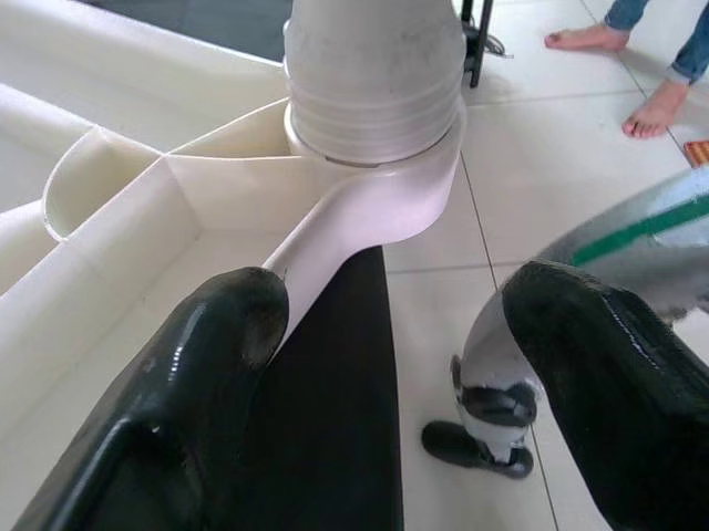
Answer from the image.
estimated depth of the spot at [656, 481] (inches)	2.4
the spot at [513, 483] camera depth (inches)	29.4
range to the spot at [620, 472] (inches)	2.6
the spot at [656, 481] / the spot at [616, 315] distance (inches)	0.9
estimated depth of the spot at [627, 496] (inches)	2.5
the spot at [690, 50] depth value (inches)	41.1
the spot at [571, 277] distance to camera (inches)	3.3
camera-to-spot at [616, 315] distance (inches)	2.8
